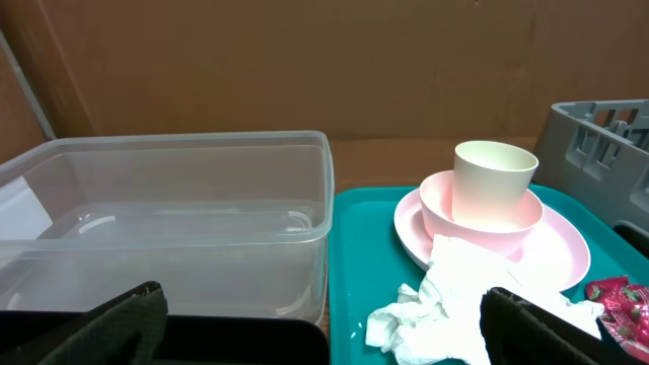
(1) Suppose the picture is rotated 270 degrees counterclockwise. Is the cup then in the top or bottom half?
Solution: Bottom.
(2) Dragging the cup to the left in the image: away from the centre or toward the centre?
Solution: Toward the centre.
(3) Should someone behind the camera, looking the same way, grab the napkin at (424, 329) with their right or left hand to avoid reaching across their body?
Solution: Right.
